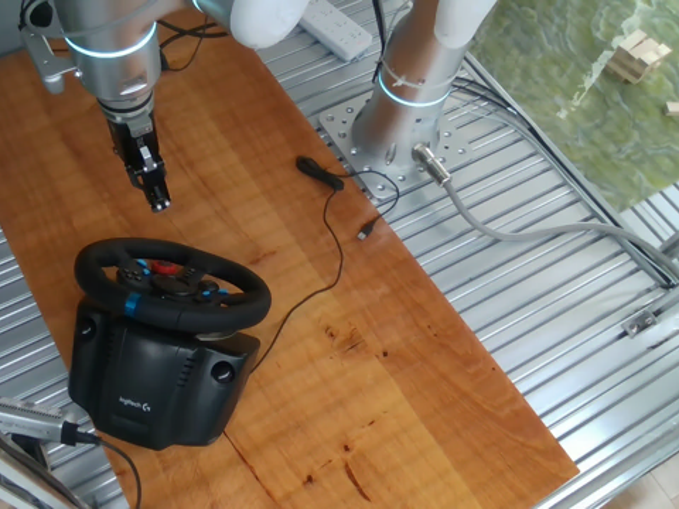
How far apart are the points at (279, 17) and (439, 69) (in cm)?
46.1
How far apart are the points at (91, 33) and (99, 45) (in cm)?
1.8
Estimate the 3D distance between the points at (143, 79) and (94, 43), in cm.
8.0
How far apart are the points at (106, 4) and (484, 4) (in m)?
0.56
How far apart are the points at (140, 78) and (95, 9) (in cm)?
11.1
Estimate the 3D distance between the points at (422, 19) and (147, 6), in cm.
46.0
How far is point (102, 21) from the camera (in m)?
0.64
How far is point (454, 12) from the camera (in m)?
0.89
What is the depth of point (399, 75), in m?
1.05
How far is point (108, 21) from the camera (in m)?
0.65
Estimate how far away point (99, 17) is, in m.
0.64
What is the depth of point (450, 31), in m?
0.94
